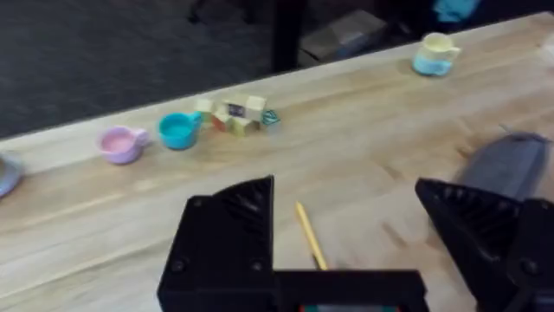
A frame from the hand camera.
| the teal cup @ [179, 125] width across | 6.3 centimeters |
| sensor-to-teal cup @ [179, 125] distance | 53.6 centimeters |
